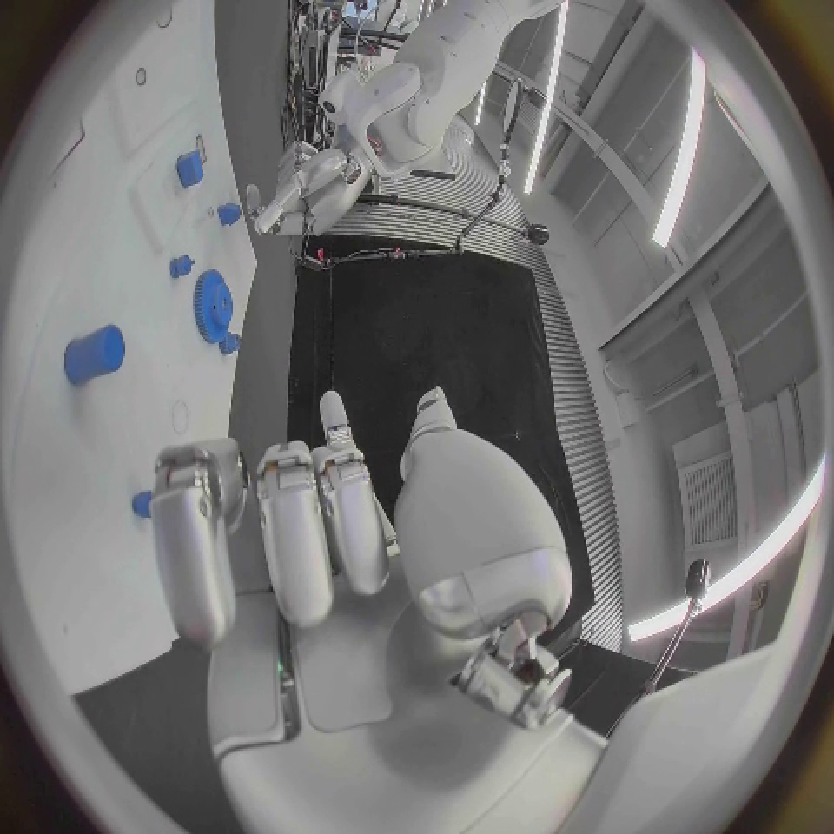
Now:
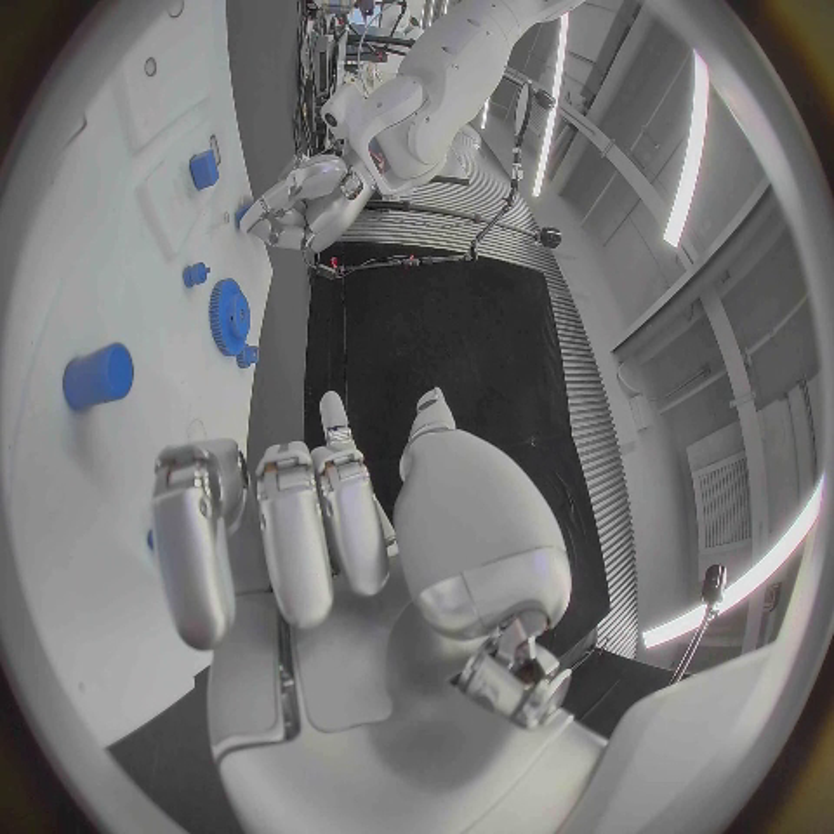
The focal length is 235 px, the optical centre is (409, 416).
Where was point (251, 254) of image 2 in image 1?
[234, 246]
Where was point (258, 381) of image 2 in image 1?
[240, 367]
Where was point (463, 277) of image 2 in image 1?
[449, 271]
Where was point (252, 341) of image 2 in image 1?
[235, 329]
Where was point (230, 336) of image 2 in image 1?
[213, 324]
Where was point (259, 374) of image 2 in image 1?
[242, 361]
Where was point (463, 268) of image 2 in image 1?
[449, 262]
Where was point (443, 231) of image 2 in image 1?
[431, 225]
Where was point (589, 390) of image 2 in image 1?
[576, 386]
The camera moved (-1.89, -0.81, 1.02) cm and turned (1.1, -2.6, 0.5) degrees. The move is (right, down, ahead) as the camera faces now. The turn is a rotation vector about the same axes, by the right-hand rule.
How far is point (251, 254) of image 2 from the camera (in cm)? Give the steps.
In image 1: (234, 246)
Lens distortion: too large to triangulate
Estimated depth ≈ 22.4 cm
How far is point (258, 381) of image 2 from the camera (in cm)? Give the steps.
In image 1: (240, 367)
Lens distortion: too large to triangulate
Estimated depth ≈ 27.0 cm
